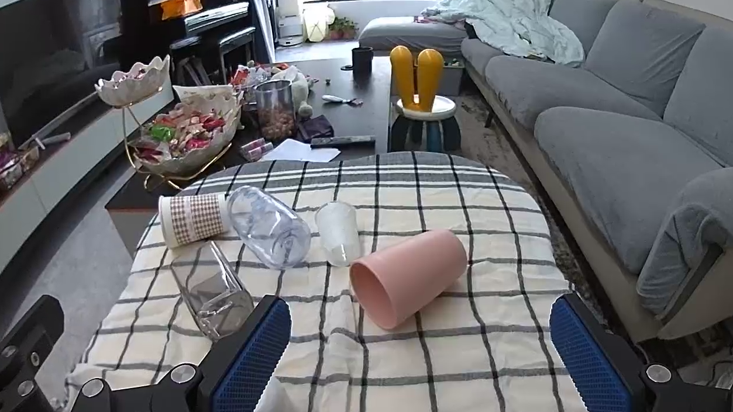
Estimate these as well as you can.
Of the two objects, the frosted cup @ (334, 219) and the pink cup @ (393, 283), the one that is longer in reality is the pink cup.
Since the houndstooth paper cup @ (188, 217) won't move, the frosted cup @ (334, 219) must go to the left in the image to meet it.
In this picture, the pink cup @ (393, 283) is positioned, with respect to the houndstooth paper cup @ (188, 217), to the right.
The way the pink cup @ (393, 283) must go, vertically in the frame, to land at the houndstooth paper cup @ (188, 217) is up.
Considering only the image's vertical axis, the way the pink cup @ (393, 283) lies from the frosted cup @ (334, 219) is down.
